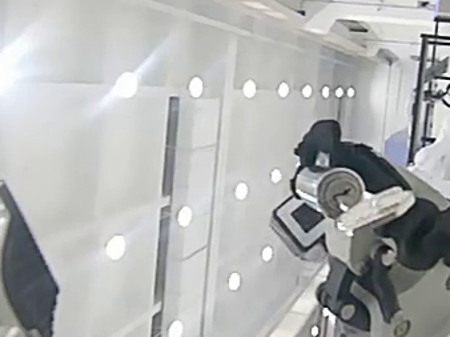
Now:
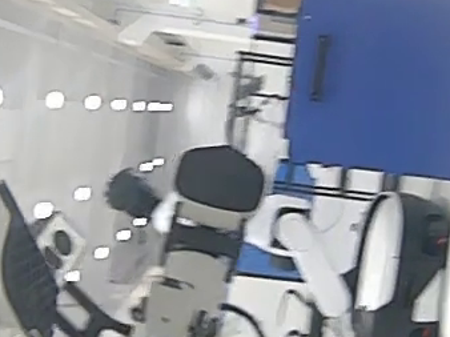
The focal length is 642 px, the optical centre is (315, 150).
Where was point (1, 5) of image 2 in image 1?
[200, 4]
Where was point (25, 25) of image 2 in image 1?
[221, 21]
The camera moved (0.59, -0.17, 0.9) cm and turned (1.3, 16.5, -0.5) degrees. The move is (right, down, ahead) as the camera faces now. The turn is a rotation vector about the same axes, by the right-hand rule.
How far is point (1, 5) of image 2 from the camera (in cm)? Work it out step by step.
Match in image 1: (200, 4)
Lens distortion: too large to triangulate
Depth by eye ≈ 528.4 cm
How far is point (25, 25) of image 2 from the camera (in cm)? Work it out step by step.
Match in image 1: (221, 21)
Lens distortion: too large to triangulate
Depth by eye ≈ 566.3 cm
